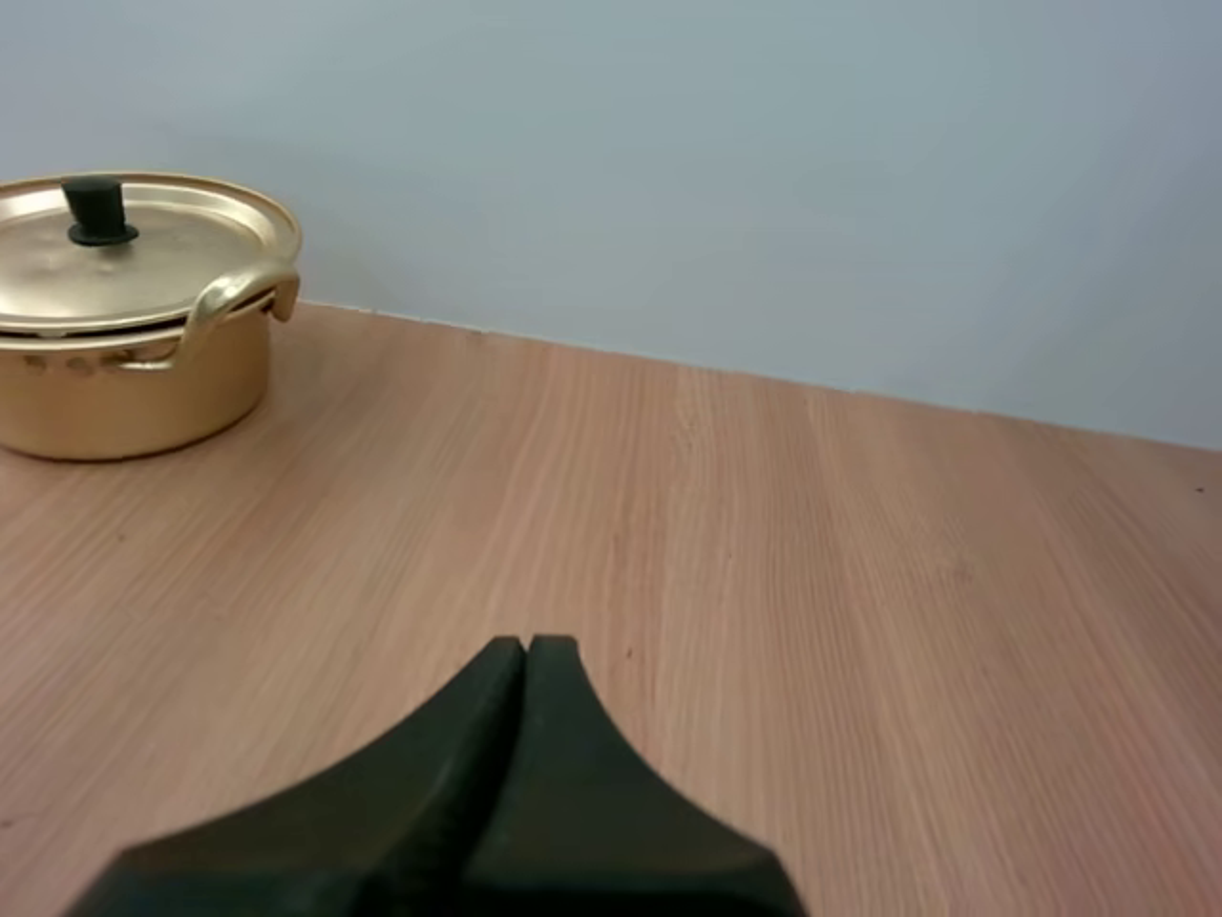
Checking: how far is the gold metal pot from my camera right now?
11.8 inches
